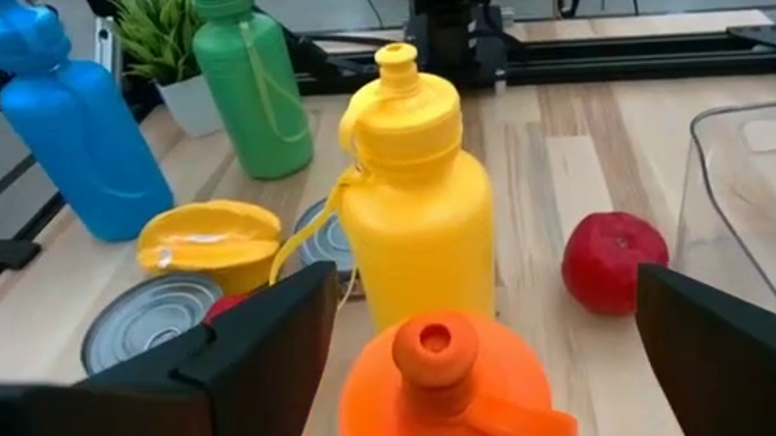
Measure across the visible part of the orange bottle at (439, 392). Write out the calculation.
Actual size ≈ 4.4 cm
Edge pixels: (344, 392), (551, 392)
Apparent size = 551 - 344 = 207 px
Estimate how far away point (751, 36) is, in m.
0.580
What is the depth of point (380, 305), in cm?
26.7
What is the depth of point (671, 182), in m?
0.432
